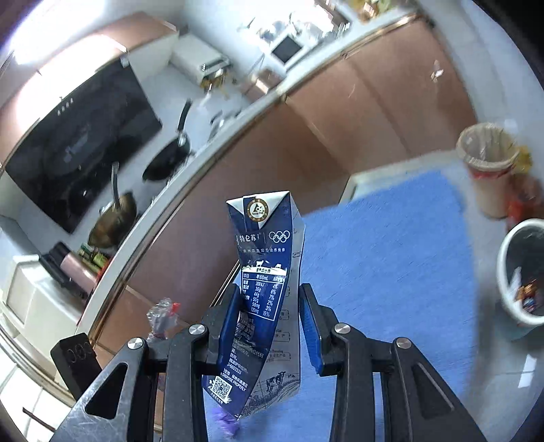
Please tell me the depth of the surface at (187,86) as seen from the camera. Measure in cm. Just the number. 125.9
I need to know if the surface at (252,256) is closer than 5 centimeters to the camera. No.
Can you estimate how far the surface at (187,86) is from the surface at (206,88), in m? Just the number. 0.163
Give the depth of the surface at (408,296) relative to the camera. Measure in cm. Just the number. 22.7
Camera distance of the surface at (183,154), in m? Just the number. 0.955
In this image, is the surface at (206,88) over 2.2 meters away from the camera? No.
